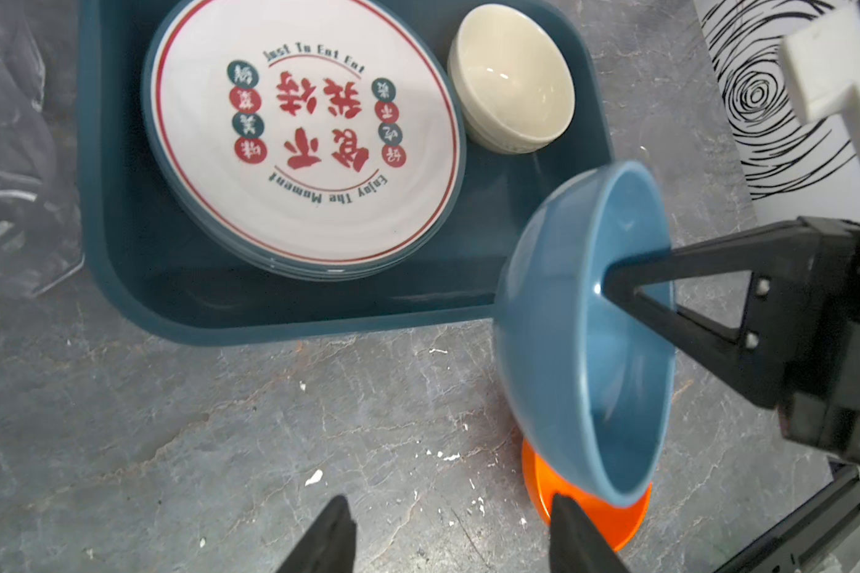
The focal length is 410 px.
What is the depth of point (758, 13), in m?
0.627
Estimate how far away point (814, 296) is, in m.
0.151
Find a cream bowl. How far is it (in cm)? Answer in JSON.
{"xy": [512, 75], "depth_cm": 38.0}
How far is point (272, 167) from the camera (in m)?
0.266
